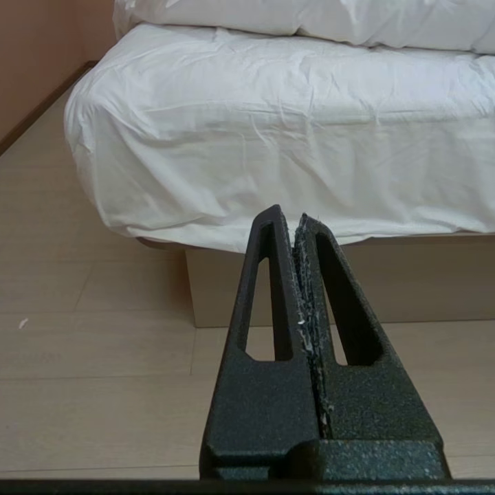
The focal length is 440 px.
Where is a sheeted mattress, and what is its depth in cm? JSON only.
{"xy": [407, 141], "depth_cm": 70.1}
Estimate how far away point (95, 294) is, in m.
1.112
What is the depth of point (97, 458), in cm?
77.7
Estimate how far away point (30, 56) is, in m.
1.994
